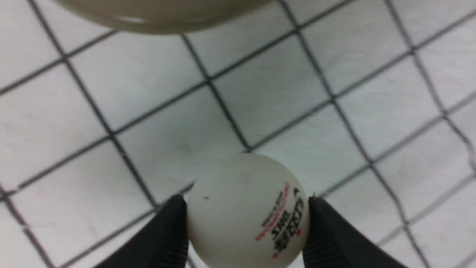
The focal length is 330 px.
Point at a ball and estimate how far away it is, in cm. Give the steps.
Position in the image: (248, 207)
Opposite edges: (187, 210), (308, 210)
Apparent span = 308 - 187 = 121 px
Actual span ≈ 3.7 cm
Distance from the camera = focal length × actual span / apparent span = 330 × 3.7 / 121 = 10.1 cm
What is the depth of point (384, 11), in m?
0.171
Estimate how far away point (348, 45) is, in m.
0.167
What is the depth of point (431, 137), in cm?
17.5
